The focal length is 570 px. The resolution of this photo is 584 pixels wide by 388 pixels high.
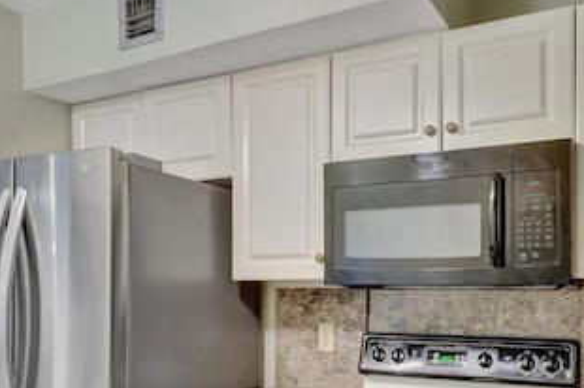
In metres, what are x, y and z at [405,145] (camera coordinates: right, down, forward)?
(0.37, -0.15, 1.82)

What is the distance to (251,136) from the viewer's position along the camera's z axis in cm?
212

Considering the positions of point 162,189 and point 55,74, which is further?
point 55,74

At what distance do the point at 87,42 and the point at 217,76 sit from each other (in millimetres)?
519

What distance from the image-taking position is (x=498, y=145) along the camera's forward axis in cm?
164

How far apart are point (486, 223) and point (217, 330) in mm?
1044

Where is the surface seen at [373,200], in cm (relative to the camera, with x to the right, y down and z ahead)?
(26, 2, 180)

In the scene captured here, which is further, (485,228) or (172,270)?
(172,270)

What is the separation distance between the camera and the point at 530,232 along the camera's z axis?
1532 mm

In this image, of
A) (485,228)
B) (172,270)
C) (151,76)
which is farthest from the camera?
(151,76)

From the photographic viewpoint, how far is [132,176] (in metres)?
1.81

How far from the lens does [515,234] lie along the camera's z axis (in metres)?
1.55

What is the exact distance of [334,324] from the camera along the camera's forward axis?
2.20 meters

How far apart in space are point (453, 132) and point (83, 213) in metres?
1.14

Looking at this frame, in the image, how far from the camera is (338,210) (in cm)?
186

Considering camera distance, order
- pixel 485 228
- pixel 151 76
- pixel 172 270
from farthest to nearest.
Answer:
pixel 151 76 → pixel 172 270 → pixel 485 228

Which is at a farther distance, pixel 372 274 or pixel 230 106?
pixel 230 106

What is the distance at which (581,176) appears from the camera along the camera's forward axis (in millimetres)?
1549

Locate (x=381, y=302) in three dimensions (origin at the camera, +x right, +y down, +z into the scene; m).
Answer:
(0.34, 0.41, 2.11)

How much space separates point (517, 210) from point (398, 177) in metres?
0.38

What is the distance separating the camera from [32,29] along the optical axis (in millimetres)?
2543

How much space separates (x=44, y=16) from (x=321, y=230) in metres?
1.47

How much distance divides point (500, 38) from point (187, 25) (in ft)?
3.43
